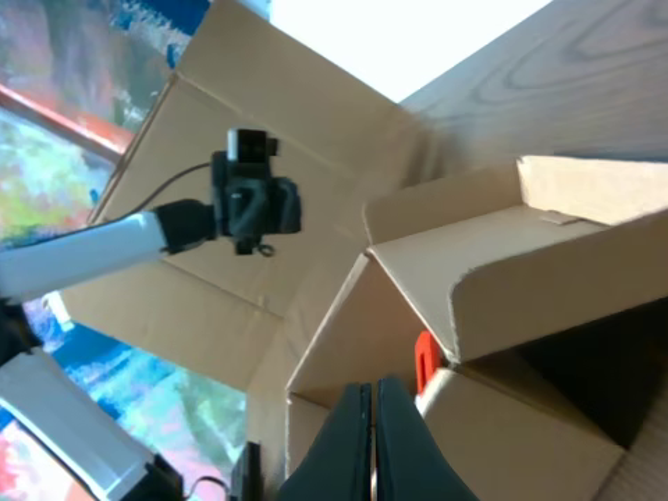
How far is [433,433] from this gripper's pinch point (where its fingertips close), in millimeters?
95

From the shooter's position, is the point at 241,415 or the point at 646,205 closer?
the point at 646,205

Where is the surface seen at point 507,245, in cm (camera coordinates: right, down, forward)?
(10.8, -0.3, 27.3)

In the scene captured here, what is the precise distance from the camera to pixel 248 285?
1.114 m

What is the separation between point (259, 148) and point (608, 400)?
0.449m

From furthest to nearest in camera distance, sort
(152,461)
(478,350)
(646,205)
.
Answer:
(152,461) → (646,205) → (478,350)

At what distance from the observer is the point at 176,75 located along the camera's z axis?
1045mm

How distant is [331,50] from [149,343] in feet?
2.621

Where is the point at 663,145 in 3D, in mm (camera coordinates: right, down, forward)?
(195, -62, 250)

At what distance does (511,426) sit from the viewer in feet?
0.590

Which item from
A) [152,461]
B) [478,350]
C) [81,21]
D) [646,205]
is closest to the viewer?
[478,350]

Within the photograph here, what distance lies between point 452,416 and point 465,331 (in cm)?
3.8

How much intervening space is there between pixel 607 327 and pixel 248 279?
3.116 ft

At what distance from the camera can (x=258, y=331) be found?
1.128 metres

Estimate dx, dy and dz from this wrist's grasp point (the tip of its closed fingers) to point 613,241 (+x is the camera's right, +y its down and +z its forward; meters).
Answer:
(0.095, -0.038, 0.063)

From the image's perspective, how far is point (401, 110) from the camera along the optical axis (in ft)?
3.321

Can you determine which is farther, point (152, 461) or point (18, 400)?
point (152, 461)

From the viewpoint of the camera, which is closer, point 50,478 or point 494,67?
point 494,67

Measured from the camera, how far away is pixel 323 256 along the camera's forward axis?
1029 mm

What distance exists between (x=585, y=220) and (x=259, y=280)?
906mm

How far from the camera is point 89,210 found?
105.8cm

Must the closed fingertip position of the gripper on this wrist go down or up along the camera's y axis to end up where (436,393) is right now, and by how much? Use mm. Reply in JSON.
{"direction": "down", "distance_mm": 21}

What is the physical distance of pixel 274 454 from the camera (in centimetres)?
68.0

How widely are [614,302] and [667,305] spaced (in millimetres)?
61

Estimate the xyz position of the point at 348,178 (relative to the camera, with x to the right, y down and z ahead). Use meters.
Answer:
(0.039, -0.177, 1.114)

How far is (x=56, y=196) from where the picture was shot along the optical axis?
1046 millimetres

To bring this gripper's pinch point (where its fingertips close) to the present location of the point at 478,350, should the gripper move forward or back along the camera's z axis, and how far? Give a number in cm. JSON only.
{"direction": "forward", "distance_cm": 7.1}
